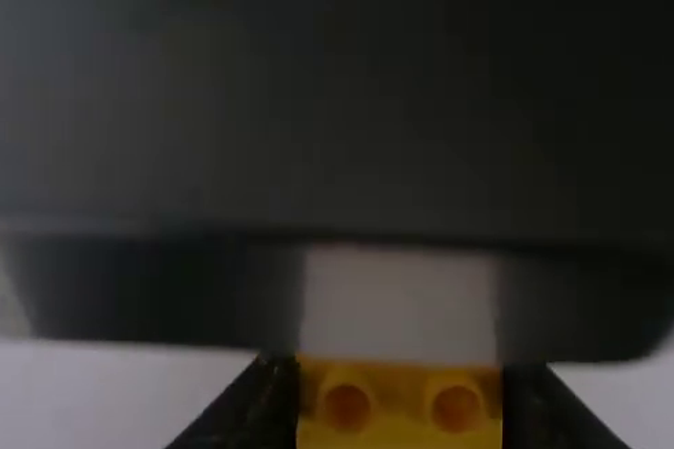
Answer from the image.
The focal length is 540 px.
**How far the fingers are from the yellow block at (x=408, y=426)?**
15 mm

